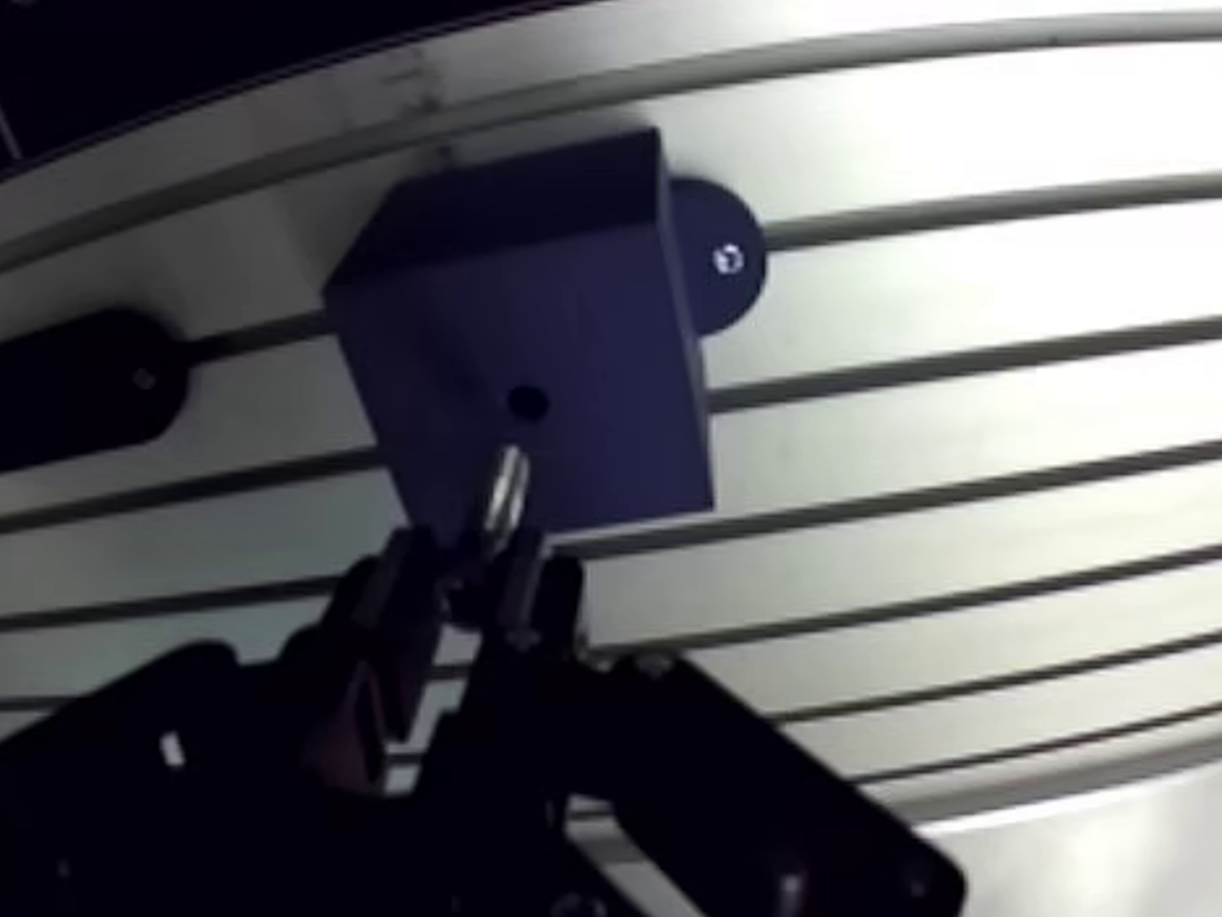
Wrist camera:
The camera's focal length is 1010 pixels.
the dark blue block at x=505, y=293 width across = 0.075 metres
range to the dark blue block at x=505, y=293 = 0.207 metres
